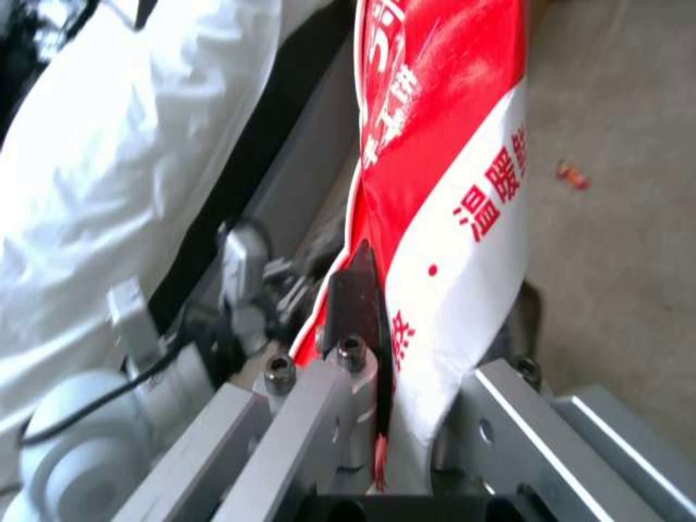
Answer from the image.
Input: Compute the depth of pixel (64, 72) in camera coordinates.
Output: 79.8 cm
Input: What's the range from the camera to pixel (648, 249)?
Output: 62.6 cm
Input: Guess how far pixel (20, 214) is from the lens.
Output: 57.6 cm
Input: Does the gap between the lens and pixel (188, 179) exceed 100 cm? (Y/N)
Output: N
